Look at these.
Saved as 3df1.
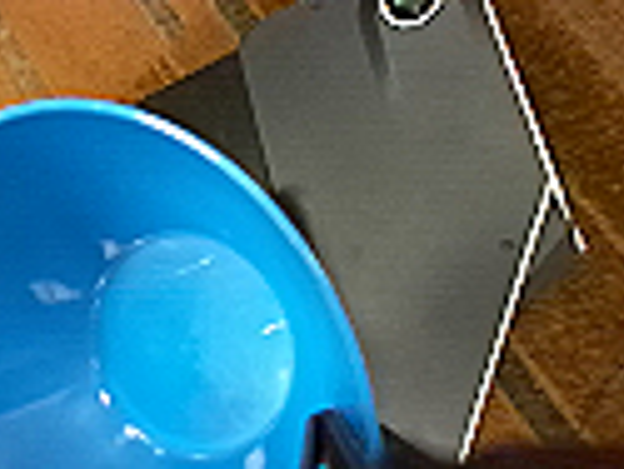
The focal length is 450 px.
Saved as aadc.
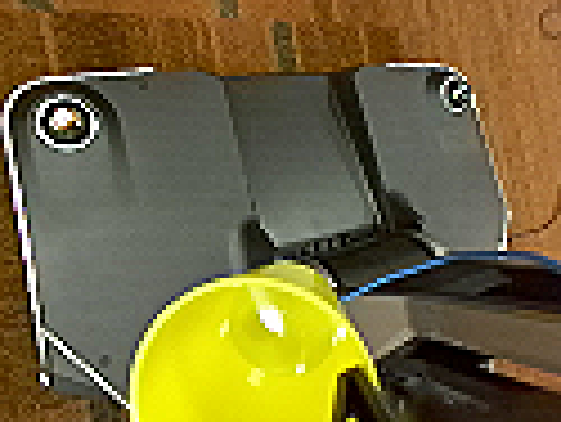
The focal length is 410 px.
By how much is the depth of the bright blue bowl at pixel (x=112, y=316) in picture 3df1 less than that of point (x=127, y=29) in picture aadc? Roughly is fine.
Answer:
550 millimeters
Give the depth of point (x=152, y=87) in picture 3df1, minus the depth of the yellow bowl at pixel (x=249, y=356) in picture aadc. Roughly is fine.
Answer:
629 millimeters
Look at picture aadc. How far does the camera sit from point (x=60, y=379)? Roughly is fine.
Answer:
407 millimeters
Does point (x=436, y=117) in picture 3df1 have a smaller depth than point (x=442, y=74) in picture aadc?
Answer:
yes
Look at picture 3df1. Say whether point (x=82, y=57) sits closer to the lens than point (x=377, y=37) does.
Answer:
no
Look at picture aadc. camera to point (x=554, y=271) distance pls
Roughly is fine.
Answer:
243 millimeters
